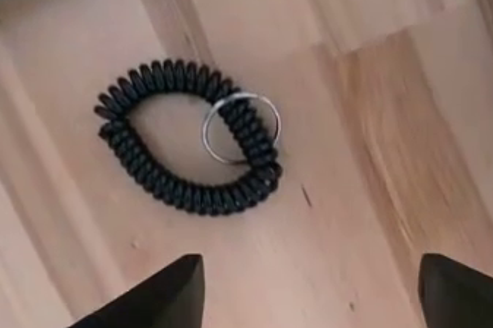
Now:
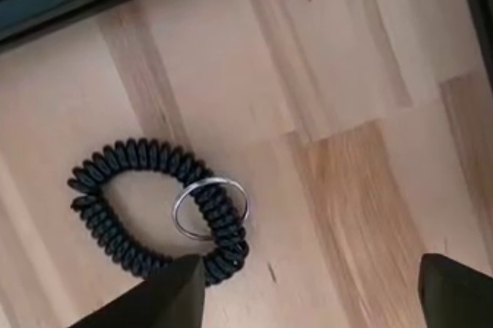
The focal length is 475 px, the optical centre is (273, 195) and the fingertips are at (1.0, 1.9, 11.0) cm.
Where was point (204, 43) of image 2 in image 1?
out of view
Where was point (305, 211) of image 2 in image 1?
[338, 128]
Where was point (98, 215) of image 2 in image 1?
[126, 142]
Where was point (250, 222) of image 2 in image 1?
[281, 141]
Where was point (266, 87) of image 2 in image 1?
out of view
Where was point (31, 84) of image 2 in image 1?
[52, 12]
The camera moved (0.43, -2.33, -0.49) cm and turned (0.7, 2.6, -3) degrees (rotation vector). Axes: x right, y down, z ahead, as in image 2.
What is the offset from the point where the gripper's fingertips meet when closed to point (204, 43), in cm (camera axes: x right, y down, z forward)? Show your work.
In image 1: out of view, so can't triangulate
Depth ≈ 14.5 cm
Right of the camera = (x − centre x) × depth ÷ focal length = (204 − 273) × 14.5 ÷ 475 = -2.1 cm
Down from the camera = (y − centre y) × depth ÷ focal length = (43 − 195) × 14.5 ÷ 475 = -4.6 cm
Offset = (right, down, depth) − fingertips = (-2.1, -4.6, 14.5) − (1.0, 1.9, 11.0) = (-3.1, -6.5, 3.5) cm
Would the fingertips close on that exact spot? no
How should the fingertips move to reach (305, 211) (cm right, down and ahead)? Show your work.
In image 1: (338, 128)
Lens distortion: small
Without the rotation = (338, 128) rotated by (-0.7, -2.6, 3) degrees = (319, 137)
Disparity in y = 137 − 211 = -74 px
Pixels from centre = 137 − 195 = -58 px
Depth = (focal length × move down − pixels from centre × move ahead) ÷ disparity = (475 × (-2.33) − (-58) × (-0.49)) ÷ (-74) = (-1106.75 − 28.42) ÷ (-74) = -1135.17 ÷ (-74) = 15.3 cm
Right of the camera = (x − centre x) × depth ÷ focal length = (305 − 273) × 15.3 ÷ 475 = 1.0 cm
Down from the camera = (y − centre y) × depth ÷ focal length = (211 − 195) × 15.3 ÷ 475 = 0.5 cm
Offset = (right, down, depth) − fingertips = (1.0, 0.5, 15.3) − (1.0, 1.9, 11.0) = (0.0, -1.4, 4.3) cm
Would the fingertips close on that exact spot? no
